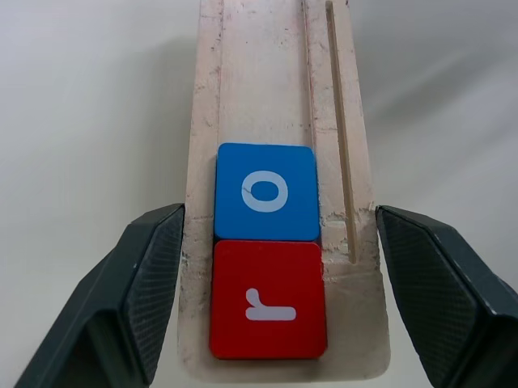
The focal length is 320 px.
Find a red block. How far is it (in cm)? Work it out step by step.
Location: (269, 303)
Opposite edges: (268, 242), (268, 358)
Size in pixels = 358 - 242 = 116 px
Actual size ≈ 3.1 cm
Depth = focal length · actual size / size in pixels = 320 · 3.1 / 116 = 8.6 cm
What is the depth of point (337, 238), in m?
0.100
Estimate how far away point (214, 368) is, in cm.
8.6
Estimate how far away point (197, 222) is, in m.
0.098
